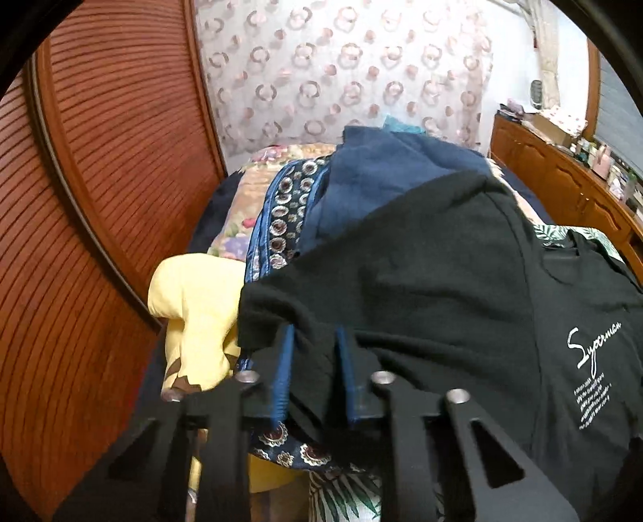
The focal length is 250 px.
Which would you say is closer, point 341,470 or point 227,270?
point 341,470

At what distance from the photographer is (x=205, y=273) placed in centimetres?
31.1

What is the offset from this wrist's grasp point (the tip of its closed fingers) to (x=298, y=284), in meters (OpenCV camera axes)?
(-0.009, -0.028, 0.002)

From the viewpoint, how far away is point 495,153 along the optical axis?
1.627 metres

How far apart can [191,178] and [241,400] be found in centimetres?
92.3

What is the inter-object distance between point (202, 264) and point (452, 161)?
1.070ft

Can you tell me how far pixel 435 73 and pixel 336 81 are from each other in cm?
80.1

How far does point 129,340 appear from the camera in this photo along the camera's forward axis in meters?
0.486

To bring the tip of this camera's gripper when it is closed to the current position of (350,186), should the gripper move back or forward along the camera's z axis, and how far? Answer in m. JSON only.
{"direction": "forward", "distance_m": 0.022}

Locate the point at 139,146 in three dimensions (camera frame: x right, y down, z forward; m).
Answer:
(-0.476, -0.339, 0.487)

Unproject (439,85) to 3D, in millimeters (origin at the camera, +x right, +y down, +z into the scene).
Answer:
(984, -1471, 1366)

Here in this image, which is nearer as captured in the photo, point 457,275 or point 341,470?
point 341,470

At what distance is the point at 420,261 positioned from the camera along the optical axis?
0.119 m

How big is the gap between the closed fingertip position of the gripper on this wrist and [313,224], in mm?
63

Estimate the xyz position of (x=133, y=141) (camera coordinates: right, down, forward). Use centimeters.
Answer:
(-47.8, -34.3, 45.7)

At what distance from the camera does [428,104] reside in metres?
1.516

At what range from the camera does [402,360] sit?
3.90 inches

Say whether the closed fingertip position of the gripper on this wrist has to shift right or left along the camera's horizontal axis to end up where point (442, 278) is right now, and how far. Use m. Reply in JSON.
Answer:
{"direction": "right", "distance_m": 0.063}

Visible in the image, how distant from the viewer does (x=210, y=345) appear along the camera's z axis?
259mm

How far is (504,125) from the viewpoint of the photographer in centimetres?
137.5

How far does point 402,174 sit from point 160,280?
0.341 m

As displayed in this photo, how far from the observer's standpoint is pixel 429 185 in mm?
135

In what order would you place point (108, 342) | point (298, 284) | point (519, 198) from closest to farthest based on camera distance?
point (298, 284) → point (108, 342) → point (519, 198)

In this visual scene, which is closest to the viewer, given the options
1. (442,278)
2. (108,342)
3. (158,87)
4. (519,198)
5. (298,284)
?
(442,278)

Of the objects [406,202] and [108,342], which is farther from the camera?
[108,342]

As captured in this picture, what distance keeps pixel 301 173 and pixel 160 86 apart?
0.741 metres

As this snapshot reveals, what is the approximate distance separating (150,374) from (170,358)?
0.192m
